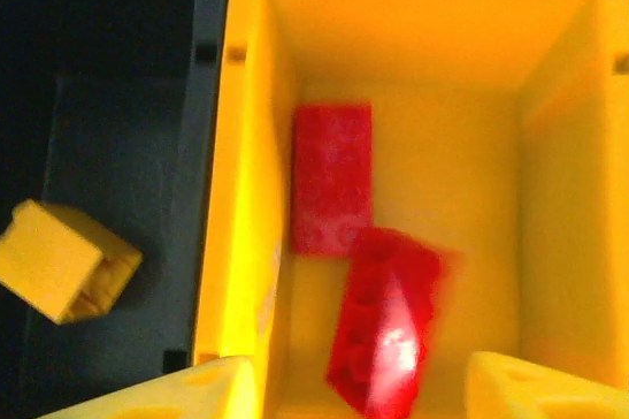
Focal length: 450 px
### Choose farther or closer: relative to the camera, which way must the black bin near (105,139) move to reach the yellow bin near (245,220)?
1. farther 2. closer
2. closer

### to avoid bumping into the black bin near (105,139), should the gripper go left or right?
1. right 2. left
1. right

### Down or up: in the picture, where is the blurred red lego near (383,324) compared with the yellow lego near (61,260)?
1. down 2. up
1. down

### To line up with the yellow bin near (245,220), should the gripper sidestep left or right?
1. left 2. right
1. left

